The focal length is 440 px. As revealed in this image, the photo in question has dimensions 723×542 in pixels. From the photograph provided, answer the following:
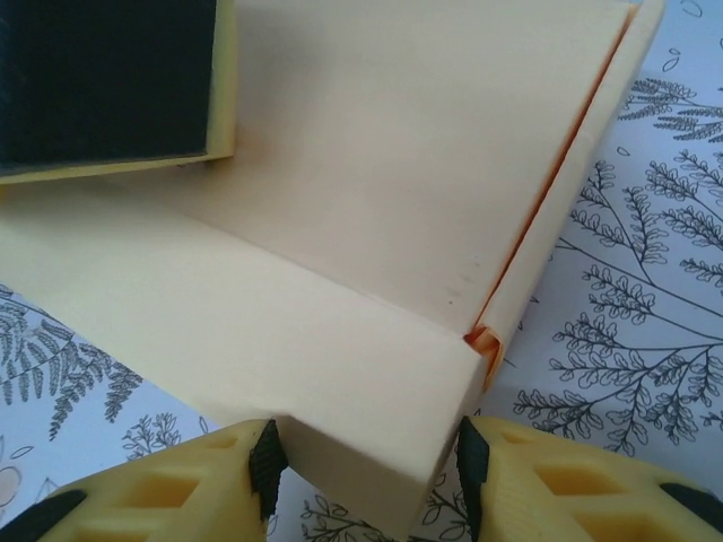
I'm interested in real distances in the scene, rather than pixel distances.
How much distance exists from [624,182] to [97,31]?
0.14 meters

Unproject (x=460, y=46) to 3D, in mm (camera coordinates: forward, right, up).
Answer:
(110, 24, 56)

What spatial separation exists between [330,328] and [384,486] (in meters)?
0.03

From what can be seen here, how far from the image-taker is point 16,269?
124mm

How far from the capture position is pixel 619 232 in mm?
126

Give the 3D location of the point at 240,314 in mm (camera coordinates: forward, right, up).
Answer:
(100, -28, -10)

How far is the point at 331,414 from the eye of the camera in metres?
0.09

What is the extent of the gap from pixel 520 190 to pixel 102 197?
0.345ft

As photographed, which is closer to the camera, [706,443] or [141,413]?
[706,443]

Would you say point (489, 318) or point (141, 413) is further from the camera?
point (141, 413)

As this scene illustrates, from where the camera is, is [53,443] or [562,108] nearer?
[562,108]

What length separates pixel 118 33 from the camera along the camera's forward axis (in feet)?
0.22

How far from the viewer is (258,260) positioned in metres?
0.10

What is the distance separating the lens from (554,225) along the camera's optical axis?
94mm

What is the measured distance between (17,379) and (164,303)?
0.08 meters

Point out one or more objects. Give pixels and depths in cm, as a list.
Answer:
- paper box (339, 338): 9.3 cm

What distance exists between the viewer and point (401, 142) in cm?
10.3

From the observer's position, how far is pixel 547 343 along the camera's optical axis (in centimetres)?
11.6
